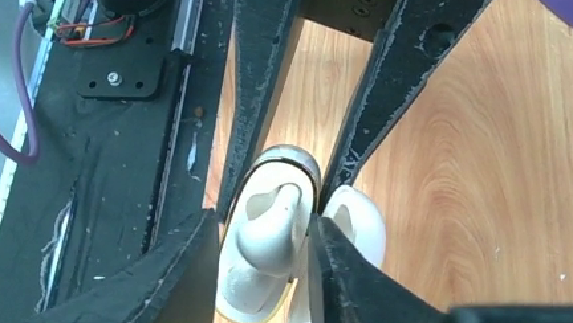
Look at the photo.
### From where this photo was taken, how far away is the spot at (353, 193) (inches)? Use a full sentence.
Along the camera's viewing axis, the spot at (353, 193) is 6.0 inches out.

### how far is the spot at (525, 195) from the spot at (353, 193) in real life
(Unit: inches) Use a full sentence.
The spot at (525, 195) lies at a distance from the spot at (353, 193) of about 10.1 inches.

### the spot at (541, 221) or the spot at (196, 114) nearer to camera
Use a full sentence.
Of the two, the spot at (541, 221) and the spot at (196, 114), the one nearest the camera is the spot at (541, 221).

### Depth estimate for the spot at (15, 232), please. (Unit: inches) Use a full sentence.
The z-distance from the camera to the spot at (15, 232) is 16.6 inches.

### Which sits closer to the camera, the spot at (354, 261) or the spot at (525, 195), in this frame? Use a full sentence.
Between the spot at (354, 261) and the spot at (525, 195), the one that comes first in depth is the spot at (354, 261).

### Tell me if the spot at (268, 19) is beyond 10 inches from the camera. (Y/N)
N

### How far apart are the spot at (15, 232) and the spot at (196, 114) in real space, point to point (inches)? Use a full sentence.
The straight-line distance between the spot at (15, 232) and the spot at (196, 114) is 6.3 inches.

